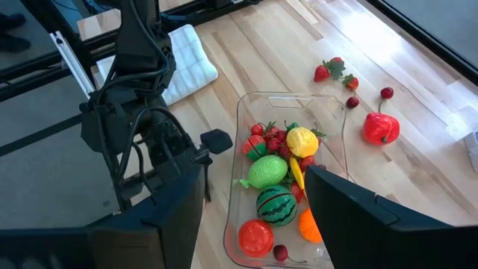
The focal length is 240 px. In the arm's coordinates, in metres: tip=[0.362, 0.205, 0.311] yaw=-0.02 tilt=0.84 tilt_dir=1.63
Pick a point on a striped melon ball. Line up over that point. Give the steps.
Striped melon ball: at (276, 204)
Spot straight below the gripper: (262, 232)
Gap right in the picture ≈ 0.022 m
Gap up in the picture ≈ 0.036 m
Picture right, in the arm's axes = (cos(yaw), sin(yaw)) = (cos(-0.02), sin(-0.02)) = (1.000, -0.020)
Picture up, in the arm's axes = (-sin(yaw), cos(yaw)) = (0.020, 1.000)
Move = gap right · picture right + gap up · picture up = 0.022 · (1.000, -0.020) + 0.036 · (0.020, 1.000) = (0.023, 0.036) m
New position = tip + move = (0.362, 0.205) + (0.023, 0.036) = (0.385, 0.241) m
Distance to move = √(0.023² + 0.036²) = 0.043 m
Lined up before the move (within 0.02 m)? 0.043 ≥ 0.02, so no
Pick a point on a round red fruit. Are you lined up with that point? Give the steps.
Round red fruit: at (256, 129)
Spot straight below the gripper: (262, 232)
Gap right in the picture ≈ -0.004 m
Gap up in the picture ≈ 0.180 m
Picture right, in the arm's axes = (cos(yaw), sin(yaw)) = (cos(-0.02), sin(-0.02)) = (1.000, -0.020)
Picture up, in the arm's axes = (-sin(yaw), cos(yaw)) = (0.020, 1.000)
Move = gap right · picture right + gap up · picture up = -0.004 · (1.000, -0.020) + 0.180 · (0.020, 1.000) = (0.000, 0.180) m
New position = tip + move = (0.362, 0.205) + (0.000, 0.180) = (0.362, 0.385) m
Distance to move = √(0.000² + 0.180²) = 0.180 m
Lined up (within 0.02 m)? 0.180 ≥ 0.02, so no
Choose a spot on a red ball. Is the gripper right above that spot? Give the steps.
Red ball: at (352, 103)
Spot straight below the gripper: (262, 232)
Gap right in the picture ≈ 0.191 m
Gap up in the picture ≈ 0.241 m
Picture right, in the arm's axes = (cos(yaw), sin(yaw)) = (cos(-0.02), sin(-0.02)) = (1.000, -0.020)
Picture up, in the arm's axes = (-sin(yaw), cos(yaw)) = (0.020, 1.000)
Move = gap right · picture right + gap up · picture up = 0.191 · (1.000, -0.020) + 0.241 · (0.020, 1.000) = (0.196, 0.237) m
New position = tip + move = (0.362, 0.205) + (0.196, 0.237) = (0.558, 0.442) m
Distance to move = √(0.196² + 0.237²) = 0.308 m
Lined up (within 0.02 m)? 0.308 ≥ 0.02, so no
